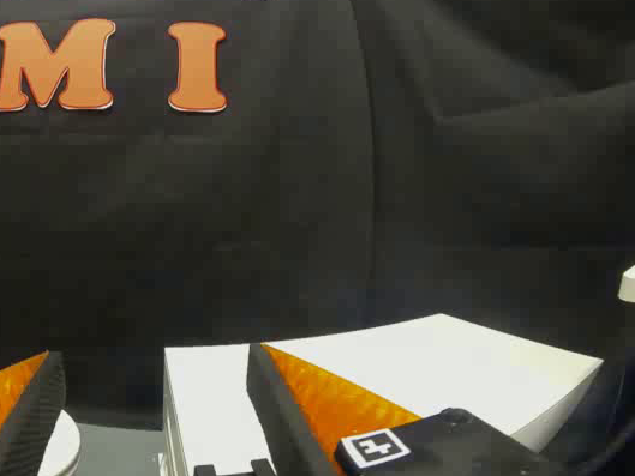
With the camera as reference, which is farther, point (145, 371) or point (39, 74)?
point (145, 371)

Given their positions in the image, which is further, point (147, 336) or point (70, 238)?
point (147, 336)

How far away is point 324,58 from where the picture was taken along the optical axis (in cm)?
122.2

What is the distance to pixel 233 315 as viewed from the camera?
1.241m

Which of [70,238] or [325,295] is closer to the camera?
[70,238]

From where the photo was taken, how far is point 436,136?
1190 millimetres

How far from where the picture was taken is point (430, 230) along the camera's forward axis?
1244 mm

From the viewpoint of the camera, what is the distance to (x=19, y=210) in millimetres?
914

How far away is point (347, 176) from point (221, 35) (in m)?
0.662

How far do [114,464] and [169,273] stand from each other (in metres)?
0.761

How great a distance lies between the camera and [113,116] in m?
0.973

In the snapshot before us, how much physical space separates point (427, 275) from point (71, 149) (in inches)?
47.08

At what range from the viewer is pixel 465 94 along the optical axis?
3.647 ft

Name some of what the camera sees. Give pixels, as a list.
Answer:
- flat worktop (433, 377)

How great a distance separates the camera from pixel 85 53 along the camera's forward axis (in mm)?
892

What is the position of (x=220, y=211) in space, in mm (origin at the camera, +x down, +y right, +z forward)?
(-91, -292, 1158)

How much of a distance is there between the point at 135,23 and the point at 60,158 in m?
0.553

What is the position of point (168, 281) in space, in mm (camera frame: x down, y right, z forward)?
(159, -448, 1140)
